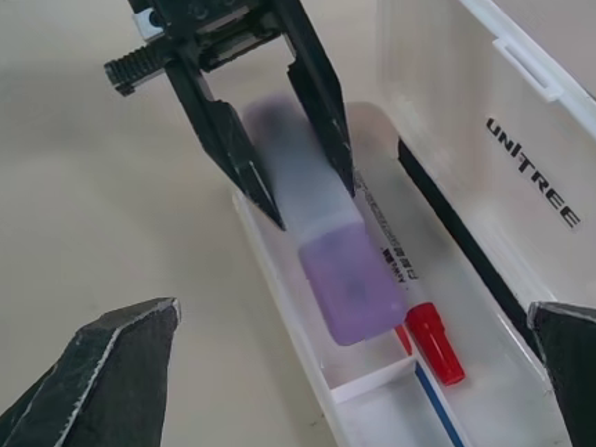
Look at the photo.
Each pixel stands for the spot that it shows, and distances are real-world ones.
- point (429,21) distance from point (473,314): 12.0 centimetres
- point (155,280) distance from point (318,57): 11.6 centimetres
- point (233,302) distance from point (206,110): 8.2 centimetres
